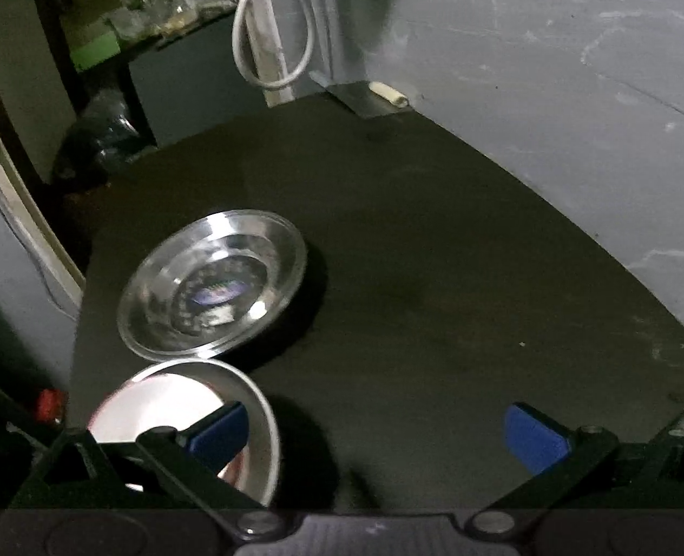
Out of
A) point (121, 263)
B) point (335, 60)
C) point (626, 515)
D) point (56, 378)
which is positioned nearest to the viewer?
point (626, 515)

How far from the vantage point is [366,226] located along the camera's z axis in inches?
14.50

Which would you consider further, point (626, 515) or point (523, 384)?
point (523, 384)

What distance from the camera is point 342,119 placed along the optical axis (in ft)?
1.849

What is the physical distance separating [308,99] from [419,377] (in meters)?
0.581

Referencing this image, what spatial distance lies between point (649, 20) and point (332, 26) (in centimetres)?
70.3

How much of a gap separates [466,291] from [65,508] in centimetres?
28.4

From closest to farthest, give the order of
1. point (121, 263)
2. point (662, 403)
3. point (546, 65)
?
1. point (662, 403)
2. point (546, 65)
3. point (121, 263)

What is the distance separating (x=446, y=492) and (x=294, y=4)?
0.945 metres

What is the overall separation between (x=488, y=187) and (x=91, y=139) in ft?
6.124

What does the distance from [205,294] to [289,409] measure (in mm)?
134

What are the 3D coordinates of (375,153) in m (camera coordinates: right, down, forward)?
(0.039, -0.151, 0.470)

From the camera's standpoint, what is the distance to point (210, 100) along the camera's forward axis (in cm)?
119.4

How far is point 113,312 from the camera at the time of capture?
0.356 meters

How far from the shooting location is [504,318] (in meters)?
0.268

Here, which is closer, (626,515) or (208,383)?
(626,515)

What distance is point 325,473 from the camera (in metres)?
0.213

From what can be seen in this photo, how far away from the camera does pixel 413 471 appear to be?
0.204 metres

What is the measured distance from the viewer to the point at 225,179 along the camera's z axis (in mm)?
495

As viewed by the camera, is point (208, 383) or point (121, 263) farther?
point (121, 263)

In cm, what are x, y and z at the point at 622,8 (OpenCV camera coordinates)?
(18.8, -19.7, 18.1)

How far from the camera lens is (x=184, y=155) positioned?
59.5 centimetres

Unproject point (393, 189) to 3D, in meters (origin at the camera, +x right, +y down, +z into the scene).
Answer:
(0.052, -0.091, 0.405)
